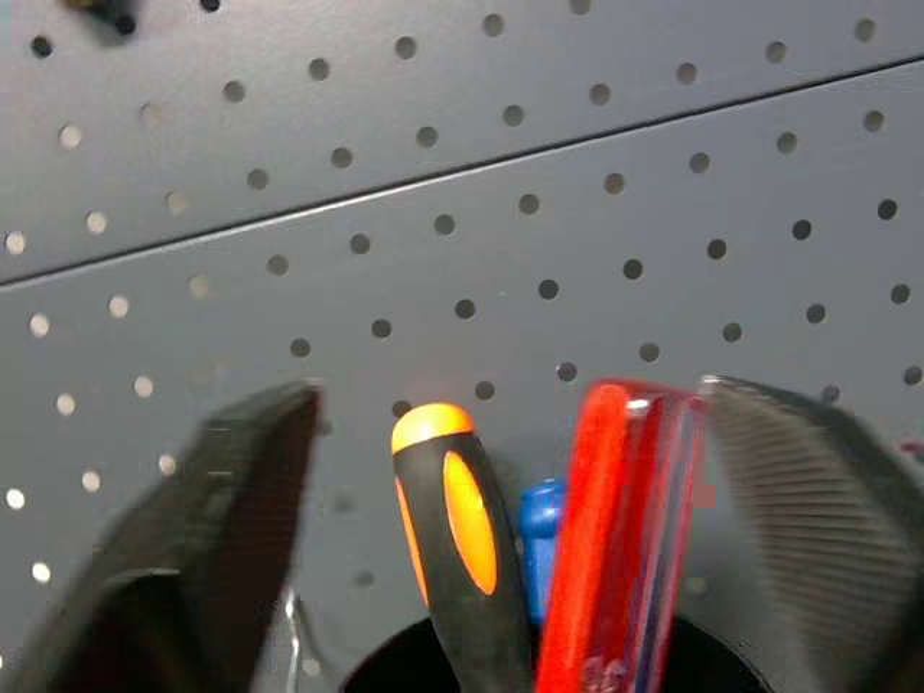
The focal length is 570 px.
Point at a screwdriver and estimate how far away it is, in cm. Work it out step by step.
Pixel: (454, 516)
Edge pixels: (413, 562), (512, 540)
Size in pixels = sqrt((512 - 413)**2 + (562 - 540)**2) = 101 px
True size ~ 2.9 cm
Distance from the camera = focal length * true size / size in pixels = 570 * 2.9 / 101 = 16.4 cm
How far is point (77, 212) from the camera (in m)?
0.205
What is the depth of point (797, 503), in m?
0.076
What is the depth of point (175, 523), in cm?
6.2
